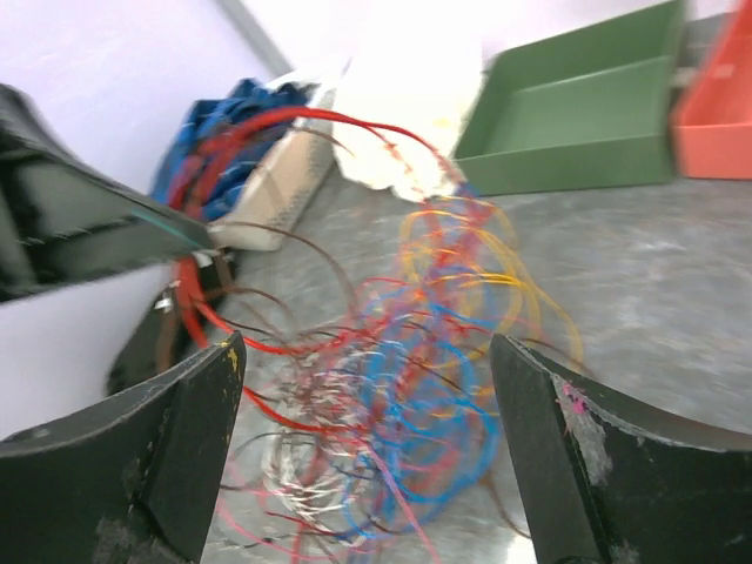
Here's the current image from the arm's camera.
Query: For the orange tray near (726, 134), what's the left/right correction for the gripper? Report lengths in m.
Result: Best guess: 0.259 meters right.
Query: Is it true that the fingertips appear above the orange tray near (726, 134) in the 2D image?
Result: No.
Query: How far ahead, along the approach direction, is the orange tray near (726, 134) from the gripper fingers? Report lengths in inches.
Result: Roughly 8.4 inches.
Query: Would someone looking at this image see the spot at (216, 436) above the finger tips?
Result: No.
